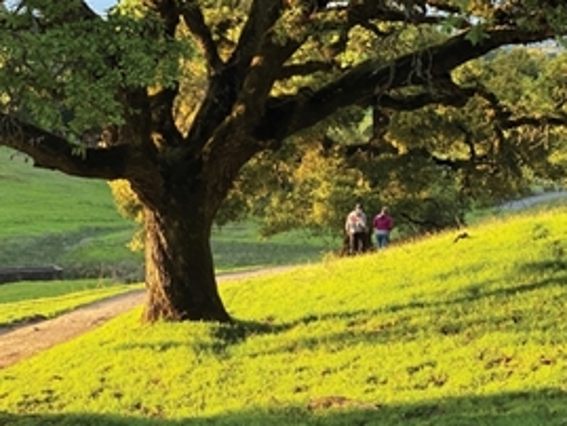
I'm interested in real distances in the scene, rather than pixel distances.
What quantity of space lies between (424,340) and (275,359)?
95.0 inches

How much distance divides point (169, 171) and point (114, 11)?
5109mm

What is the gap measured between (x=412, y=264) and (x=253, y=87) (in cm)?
830

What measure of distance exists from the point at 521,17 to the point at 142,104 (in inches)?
269

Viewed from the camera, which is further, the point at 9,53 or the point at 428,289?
the point at 428,289

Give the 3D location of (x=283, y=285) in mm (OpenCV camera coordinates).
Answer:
(-18, 1891, 26056)

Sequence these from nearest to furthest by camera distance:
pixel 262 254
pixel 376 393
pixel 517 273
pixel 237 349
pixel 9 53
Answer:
pixel 9 53 → pixel 376 393 → pixel 237 349 → pixel 517 273 → pixel 262 254

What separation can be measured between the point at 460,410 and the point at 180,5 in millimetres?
8063

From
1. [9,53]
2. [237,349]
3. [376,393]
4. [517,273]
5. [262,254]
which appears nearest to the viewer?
[9,53]

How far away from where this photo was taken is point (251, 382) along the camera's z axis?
15.0 metres

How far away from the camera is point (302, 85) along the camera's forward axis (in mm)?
22782

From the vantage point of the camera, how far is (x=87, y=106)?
11882 millimetres

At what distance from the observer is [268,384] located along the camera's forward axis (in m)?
14.8

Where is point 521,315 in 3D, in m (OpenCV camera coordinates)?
(3.93, 1.70, 17.09)

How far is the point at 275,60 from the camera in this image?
1660 centimetres

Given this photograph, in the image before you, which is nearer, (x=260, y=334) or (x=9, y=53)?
(x=9, y=53)

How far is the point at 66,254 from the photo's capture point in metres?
63.3

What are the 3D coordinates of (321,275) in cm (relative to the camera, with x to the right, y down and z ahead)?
(97, 162, 2629)

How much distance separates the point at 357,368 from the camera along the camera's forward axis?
1526 centimetres

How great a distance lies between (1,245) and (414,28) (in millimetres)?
52368

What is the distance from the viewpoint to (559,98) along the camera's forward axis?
73.0 ft

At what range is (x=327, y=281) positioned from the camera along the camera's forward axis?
80.4 feet

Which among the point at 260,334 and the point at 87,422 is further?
the point at 260,334
